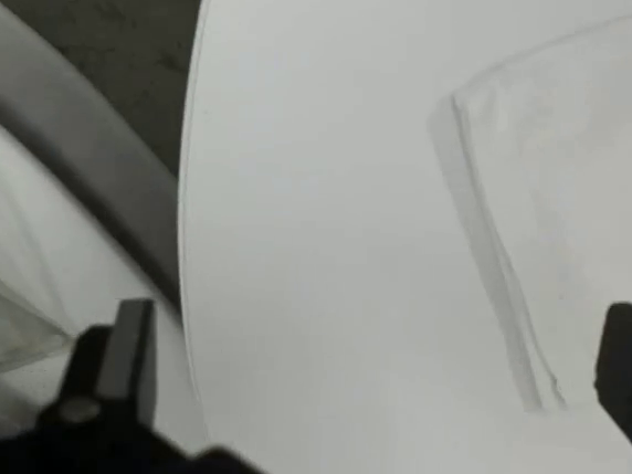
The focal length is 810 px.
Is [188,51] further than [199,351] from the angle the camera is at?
Yes

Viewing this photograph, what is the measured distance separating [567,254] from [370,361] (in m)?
0.09

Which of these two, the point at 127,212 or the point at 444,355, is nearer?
the point at 444,355

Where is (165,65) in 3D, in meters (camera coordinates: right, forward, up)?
(-0.205, 1.083, 0.233)

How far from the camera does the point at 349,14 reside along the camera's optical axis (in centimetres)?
28.0

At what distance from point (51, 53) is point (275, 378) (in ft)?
1.21

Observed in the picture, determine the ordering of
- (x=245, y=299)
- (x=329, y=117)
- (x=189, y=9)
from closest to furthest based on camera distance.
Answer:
(x=329, y=117)
(x=245, y=299)
(x=189, y=9)

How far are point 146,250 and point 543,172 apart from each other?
0.39 m

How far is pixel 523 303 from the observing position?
32.1 cm

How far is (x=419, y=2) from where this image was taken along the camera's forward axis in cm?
27.7

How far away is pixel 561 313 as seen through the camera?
32.1 centimetres

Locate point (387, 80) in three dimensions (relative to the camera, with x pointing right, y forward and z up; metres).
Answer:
(0.024, 0.289, 0.055)

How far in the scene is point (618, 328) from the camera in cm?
16.2

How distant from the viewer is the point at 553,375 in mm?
333

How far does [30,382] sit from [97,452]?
484mm

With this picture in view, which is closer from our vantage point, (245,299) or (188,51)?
(245,299)

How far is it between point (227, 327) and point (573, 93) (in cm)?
15.9

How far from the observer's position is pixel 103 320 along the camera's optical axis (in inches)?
20.54

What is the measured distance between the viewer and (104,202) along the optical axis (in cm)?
62.2

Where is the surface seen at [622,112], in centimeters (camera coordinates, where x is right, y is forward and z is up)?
(10.2, 28.8, 4.2)

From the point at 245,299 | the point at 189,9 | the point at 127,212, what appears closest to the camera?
the point at 245,299

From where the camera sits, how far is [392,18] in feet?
0.92

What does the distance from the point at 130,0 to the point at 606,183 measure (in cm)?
87.3
